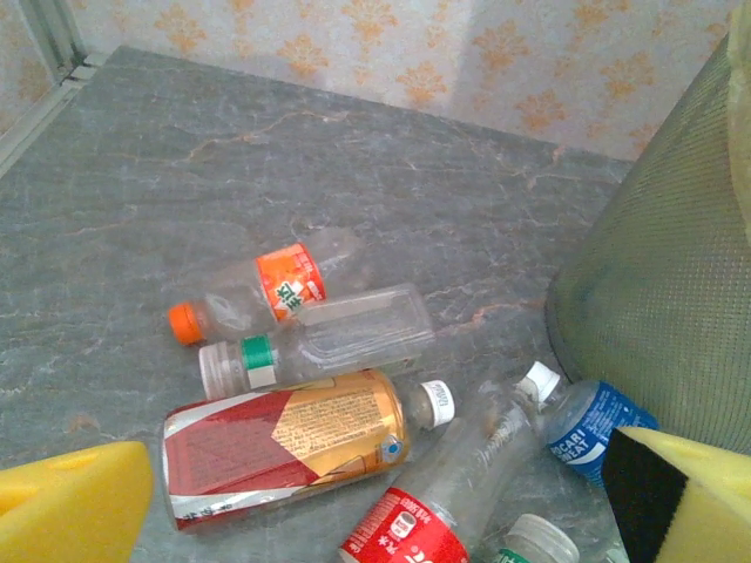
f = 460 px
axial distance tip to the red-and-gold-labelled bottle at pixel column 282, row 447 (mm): 124
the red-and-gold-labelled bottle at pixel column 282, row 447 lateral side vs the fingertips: left
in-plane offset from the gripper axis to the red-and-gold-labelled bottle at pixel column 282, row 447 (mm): left by 53 and down by 126
